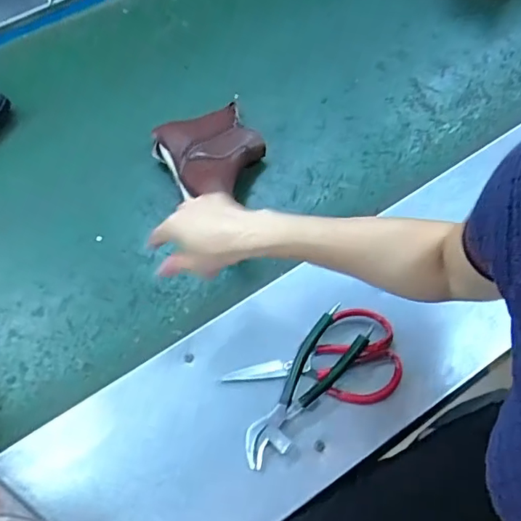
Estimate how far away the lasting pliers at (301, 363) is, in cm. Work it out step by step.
Edges: (339, 319), (246, 453)
Physical size across the line of sight ≈ 18.1 cm
Size in the image = √((339 - 246)² + (453 - 319)²) = 163 px
Focal length ≈ 510 px
Depth = focal length × physical size / size in the image = 510 × 18.1 / 163 = 56.6 cm
